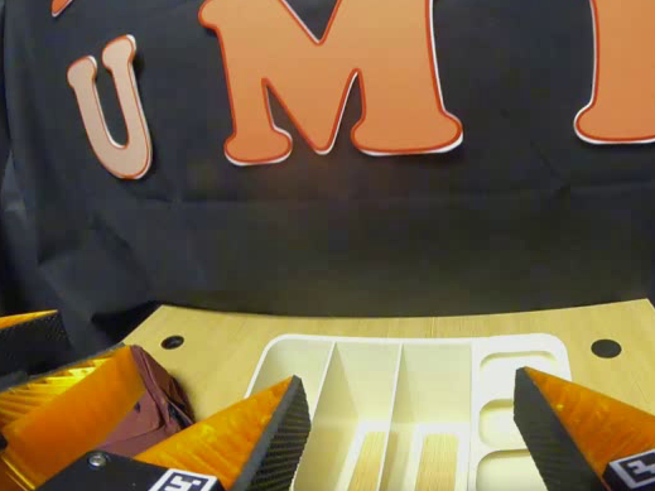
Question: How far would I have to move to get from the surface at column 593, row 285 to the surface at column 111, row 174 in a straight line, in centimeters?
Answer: 94.2

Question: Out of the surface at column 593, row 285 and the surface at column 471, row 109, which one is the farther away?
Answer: surface at column 593, row 285

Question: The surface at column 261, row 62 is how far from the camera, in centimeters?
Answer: 50.3

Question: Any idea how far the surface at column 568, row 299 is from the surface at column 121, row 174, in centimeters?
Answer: 88.3

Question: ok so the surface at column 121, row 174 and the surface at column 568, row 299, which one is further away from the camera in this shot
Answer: surface at column 121, row 174

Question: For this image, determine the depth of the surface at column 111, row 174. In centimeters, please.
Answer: 73.5

